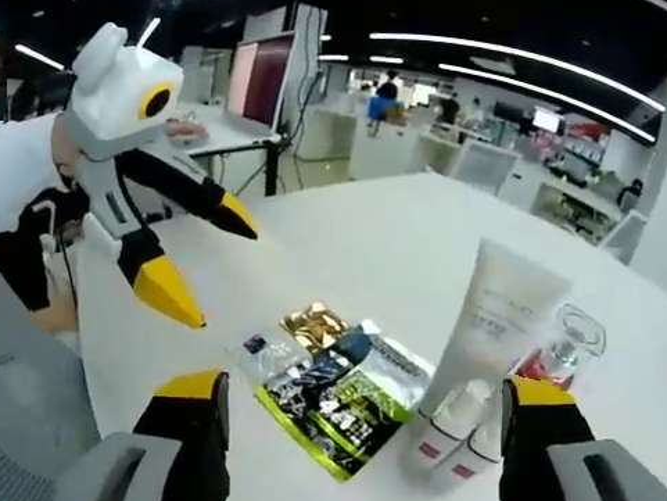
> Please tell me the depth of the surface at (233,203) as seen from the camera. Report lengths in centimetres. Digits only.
24.3
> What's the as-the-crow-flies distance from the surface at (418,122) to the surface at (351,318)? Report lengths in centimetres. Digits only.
301.1
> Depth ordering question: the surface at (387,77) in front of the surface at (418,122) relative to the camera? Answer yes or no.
no
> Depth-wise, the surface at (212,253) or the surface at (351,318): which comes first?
surface at (351,318)
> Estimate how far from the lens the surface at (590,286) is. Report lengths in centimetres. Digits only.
47.5
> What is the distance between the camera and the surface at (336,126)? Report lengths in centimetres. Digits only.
362.6
